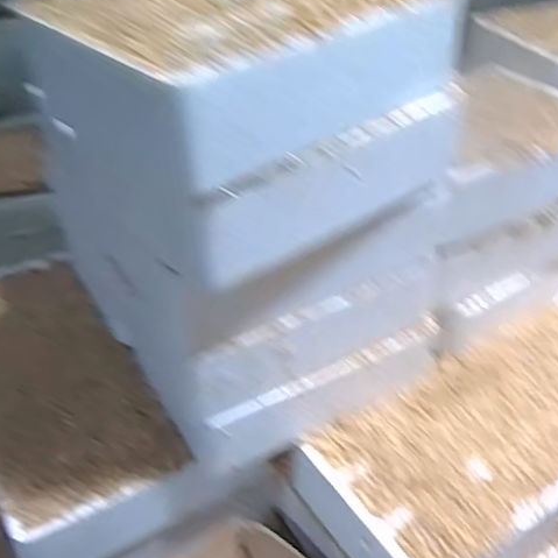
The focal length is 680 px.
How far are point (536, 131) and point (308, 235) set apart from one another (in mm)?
288

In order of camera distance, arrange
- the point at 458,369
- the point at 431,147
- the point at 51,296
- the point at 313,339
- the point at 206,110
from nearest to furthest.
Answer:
1. the point at 206,110
2. the point at 431,147
3. the point at 313,339
4. the point at 458,369
5. the point at 51,296

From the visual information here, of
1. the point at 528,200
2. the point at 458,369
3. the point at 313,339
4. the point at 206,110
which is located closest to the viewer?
the point at 206,110

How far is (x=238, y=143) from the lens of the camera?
38.0cm

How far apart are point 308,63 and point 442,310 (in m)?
0.323

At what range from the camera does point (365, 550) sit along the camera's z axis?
21.86 inches

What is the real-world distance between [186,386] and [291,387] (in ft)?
0.305

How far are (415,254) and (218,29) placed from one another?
252 millimetres

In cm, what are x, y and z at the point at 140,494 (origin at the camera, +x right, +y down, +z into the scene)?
(-11.6, 18.1, 57.5)

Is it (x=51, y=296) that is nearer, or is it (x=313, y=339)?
(x=313, y=339)

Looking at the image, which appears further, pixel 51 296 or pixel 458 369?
pixel 51 296

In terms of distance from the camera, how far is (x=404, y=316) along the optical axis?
607 mm

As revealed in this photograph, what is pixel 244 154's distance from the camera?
38.8 cm

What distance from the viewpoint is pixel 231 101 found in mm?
363

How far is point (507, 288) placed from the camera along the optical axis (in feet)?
2.226

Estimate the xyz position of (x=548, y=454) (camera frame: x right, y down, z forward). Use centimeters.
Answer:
(25.1, 16.4, 60.9)

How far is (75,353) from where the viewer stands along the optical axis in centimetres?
69.4

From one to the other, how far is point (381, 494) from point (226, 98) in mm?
365

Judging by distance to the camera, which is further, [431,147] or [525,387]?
[525,387]

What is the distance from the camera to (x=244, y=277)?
1.454 ft

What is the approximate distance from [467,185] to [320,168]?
175 millimetres

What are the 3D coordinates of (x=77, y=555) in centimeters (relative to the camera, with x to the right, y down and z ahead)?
(-16.8, 23.1, 57.7)

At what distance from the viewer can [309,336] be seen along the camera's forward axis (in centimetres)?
54.4
